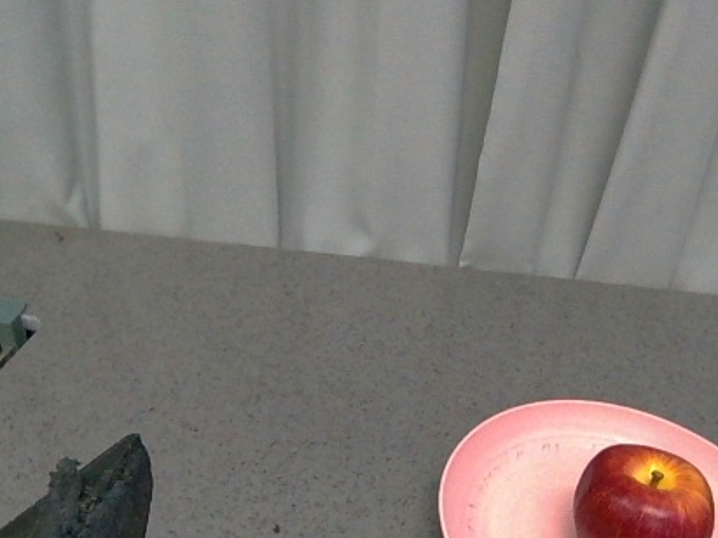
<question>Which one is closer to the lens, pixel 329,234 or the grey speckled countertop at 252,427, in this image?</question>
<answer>grey speckled countertop at 252,427</answer>
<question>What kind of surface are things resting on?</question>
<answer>A grey speckled countertop.</answer>
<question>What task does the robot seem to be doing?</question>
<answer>It may be moving an apple onto or off a pink plate, but the photo alone doesn't show which.</answer>
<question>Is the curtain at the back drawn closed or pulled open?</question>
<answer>The curtain is drawn closed across the back.</answer>
